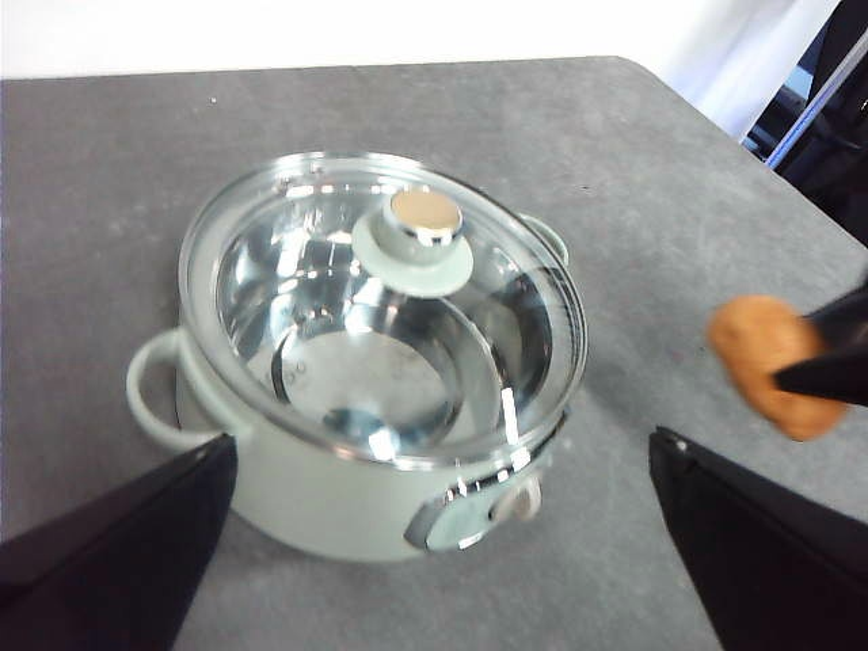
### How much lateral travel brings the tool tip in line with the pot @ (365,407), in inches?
2.2 inches to the left.

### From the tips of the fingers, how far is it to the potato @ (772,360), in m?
Something like 0.227 meters.

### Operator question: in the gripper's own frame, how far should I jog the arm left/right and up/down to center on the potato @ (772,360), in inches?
You'd move 6.2 inches to the right and 1.9 inches down.

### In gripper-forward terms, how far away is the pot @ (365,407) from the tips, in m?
Approximately 0.284 meters.

